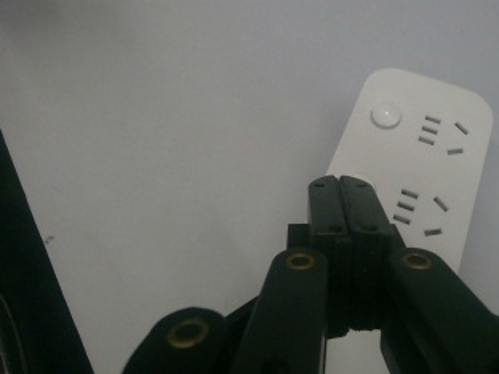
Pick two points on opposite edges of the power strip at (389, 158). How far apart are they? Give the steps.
True size ≈ 6.4 cm
Edge pixels: (340, 143), (477, 185)
Size in pixels = √((477 - 340)² + (185 - 143)²) = 143 px
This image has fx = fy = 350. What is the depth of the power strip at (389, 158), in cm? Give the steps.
Depth = focal length × true size / size in pixels = 350 × 6.4 / 143 = 15.7 cm
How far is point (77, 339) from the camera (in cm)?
16.5
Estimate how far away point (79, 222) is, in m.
0.186
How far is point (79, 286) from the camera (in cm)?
17.4
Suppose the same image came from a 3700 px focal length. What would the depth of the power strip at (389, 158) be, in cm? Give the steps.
Depth = focal length × true size / size in pixels = 3700 × 6.4 / 143 = 165.6 cm
